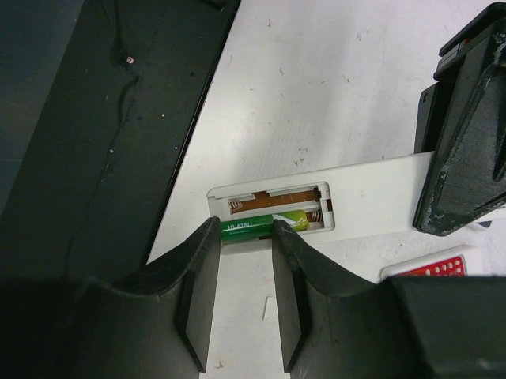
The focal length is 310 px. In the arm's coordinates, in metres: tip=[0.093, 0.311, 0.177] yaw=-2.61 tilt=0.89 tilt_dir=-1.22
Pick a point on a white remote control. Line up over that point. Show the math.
White remote control: pixel (371, 197)
Spot straight below the gripper: (244, 227)
Gap right in the picture ≈ 0.056 m
Gap up in the picture ≈ 0.015 m
Picture right, in the arm's axes = (cos(yaw), sin(yaw)) = (cos(-2.61), sin(-2.61)) = (-0.862, -0.507)
Picture up, in the arm's axes = (-sin(yaw), cos(yaw)) = (0.507, -0.862)
Move = gap right · picture right + gap up · picture up = 0.056 · (-0.862, -0.507) + 0.015 · (0.507, -0.862) = (-0.041, -0.041) m
New position = tip + move = (0.093, 0.311) + (-0.041, -0.041) = (0.052, 0.270) m
Length of the move = √((-0.041)² + (-0.041)²) = 0.058 m
Lined up before the move (within 0.02 m)? 0.058 ≥ 0.02, so no
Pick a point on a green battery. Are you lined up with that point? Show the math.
Green battery: pixel (260, 227)
Spot straight below the gripper: (244, 227)
Gap right in the picture ≈ 0.008 m
Gap up in the picture ≈ -0.001 m
Picture right, in the arm's axes = (cos(yaw), sin(yaw)) = (cos(-2.61), sin(-2.61)) = (-0.862, -0.507)
Picture up, in the arm's axes = (-sin(yaw), cos(yaw)) = (0.507, -0.862)
Move = gap right · picture right + gap up · picture up = 0.008 · (-0.862, -0.507) + (-0.001) · (0.507, -0.862) = (-0.007, -0.003) m
New position = tip + move = (0.093, 0.311) + (-0.007, -0.003) = (0.086, 0.308) m
Length of the move = √((-0.007)² + (-0.003)²) = 0.008 m
Lined up (within 0.02 m)? 0.008 < 0.02, so yes
